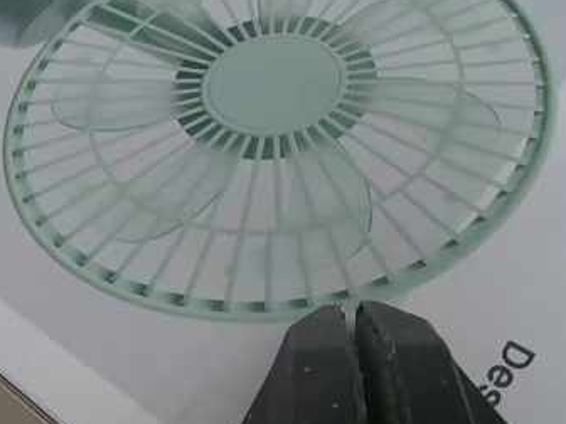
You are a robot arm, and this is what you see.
Please compare the spot at (106, 342) and the spot at (275, 36) and say which is nearer to the camera. The spot at (106, 342).
Which is further into the scene, the spot at (379, 327) or the spot at (349, 288)? The spot at (349, 288).
How much distance lies between the spot at (71, 413) and the spot at (379, 327), point to point? 50 mm.
In this picture, how far from the camera is the spot at (448, 132)? 129 mm.
